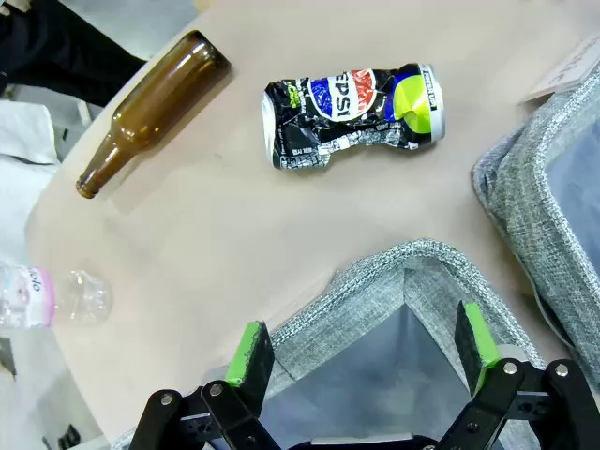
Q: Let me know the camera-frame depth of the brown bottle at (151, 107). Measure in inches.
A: 10.4
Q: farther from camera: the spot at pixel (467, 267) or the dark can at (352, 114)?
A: dark can at (352, 114)
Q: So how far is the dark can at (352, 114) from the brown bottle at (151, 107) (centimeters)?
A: 17.4
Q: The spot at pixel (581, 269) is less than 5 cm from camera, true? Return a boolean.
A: false
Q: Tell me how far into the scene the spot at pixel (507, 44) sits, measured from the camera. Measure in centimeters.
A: 22.2
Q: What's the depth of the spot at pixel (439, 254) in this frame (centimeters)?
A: 15.1
